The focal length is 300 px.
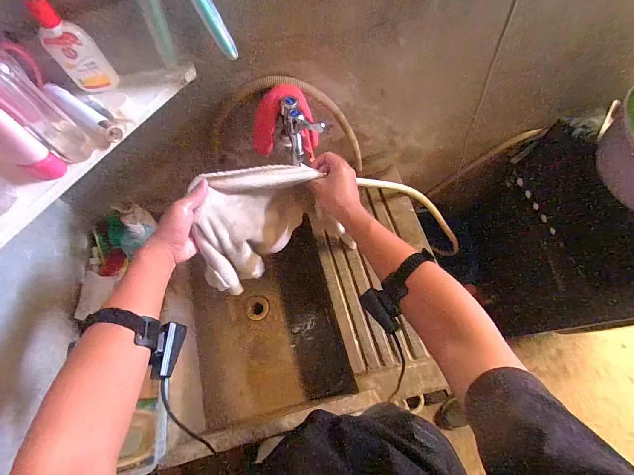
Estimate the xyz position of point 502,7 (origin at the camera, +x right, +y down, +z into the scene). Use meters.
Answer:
(0.305, -0.378, 0.499)

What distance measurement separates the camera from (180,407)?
706mm

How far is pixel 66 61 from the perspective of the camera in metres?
0.42

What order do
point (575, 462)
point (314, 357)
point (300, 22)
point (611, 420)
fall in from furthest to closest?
point (611, 420) → point (314, 357) → point (300, 22) → point (575, 462)

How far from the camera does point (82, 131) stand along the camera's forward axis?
0.41 meters

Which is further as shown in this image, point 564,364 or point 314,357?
point 564,364

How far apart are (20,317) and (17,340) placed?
0.134ft

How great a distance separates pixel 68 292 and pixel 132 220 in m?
0.22

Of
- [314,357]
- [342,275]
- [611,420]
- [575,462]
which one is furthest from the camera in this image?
[611,420]

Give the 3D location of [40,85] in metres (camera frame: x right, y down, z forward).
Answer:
(-0.400, -0.221, 0.440)

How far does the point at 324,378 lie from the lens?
85.1 cm

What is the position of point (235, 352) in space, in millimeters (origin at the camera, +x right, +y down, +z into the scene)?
(-234, 333, 879)

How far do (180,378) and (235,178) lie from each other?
0.53 m

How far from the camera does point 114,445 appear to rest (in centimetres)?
29.6

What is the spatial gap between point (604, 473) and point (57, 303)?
33.37 inches

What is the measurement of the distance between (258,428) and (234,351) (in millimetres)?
271

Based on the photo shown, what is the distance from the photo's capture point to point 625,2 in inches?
24.74

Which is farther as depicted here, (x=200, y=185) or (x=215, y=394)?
(x=215, y=394)

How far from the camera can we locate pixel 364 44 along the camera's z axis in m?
0.55

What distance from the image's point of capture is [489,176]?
3.529ft

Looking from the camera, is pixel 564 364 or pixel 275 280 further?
pixel 564 364

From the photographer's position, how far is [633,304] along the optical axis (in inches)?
31.64

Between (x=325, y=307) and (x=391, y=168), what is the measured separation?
1.459ft
